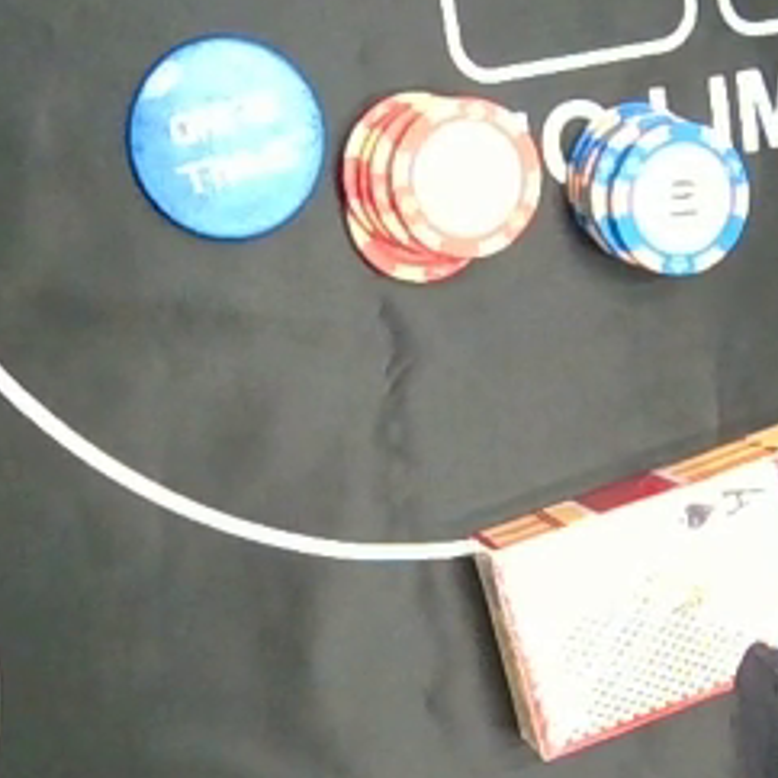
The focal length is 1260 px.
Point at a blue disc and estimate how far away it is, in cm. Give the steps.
Location: (226, 120)
Opposite edges: (226, 36), (226, 239)
Size in pixels = 239 - 36 = 203 px
Physical size: about 4.9 cm
Depth = focal length * physical size / size in pixels = 1260 * 4.9 / 203 = 30.4 cm
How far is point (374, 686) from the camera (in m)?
0.362
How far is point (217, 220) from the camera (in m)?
0.318
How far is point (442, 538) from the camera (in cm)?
35.7
